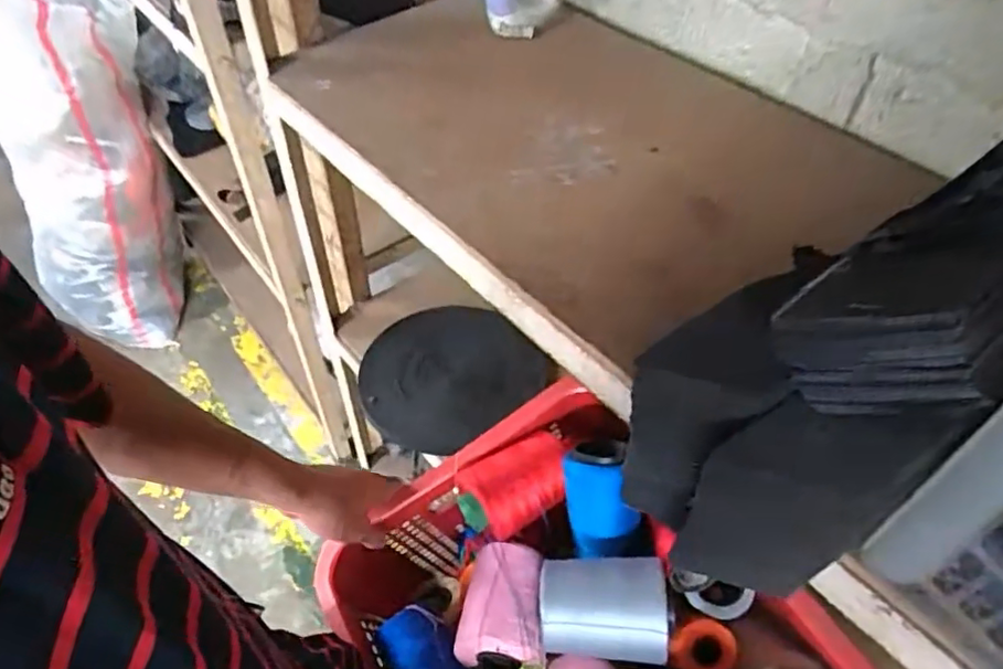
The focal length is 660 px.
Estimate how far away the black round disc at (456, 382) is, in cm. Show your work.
Edges: (373, 427), (514, 326)
Actual span ≈ 28.9 cm
Apparent span = √((514 - 373)² + (427 - 326)²) = 173 px
Depth = focal length · actual span / apparent span = 660 · 28.9 / 173 = 110.3 cm
